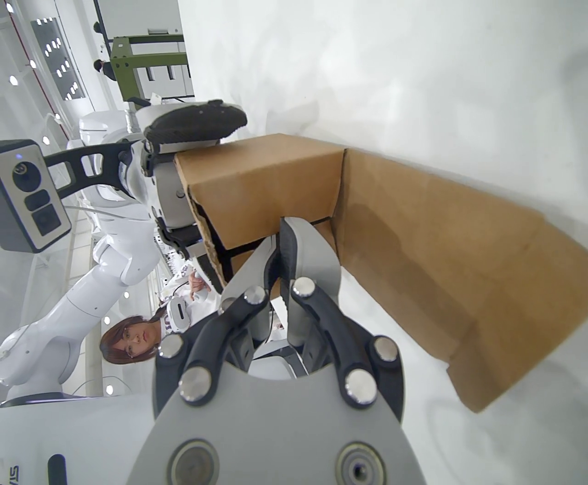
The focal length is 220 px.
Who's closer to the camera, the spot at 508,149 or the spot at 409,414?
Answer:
the spot at 508,149
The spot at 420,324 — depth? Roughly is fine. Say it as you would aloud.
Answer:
ten centimetres
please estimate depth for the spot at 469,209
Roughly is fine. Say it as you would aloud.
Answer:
seven centimetres
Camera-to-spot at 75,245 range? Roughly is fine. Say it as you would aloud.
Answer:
four hundred thirty-eight centimetres
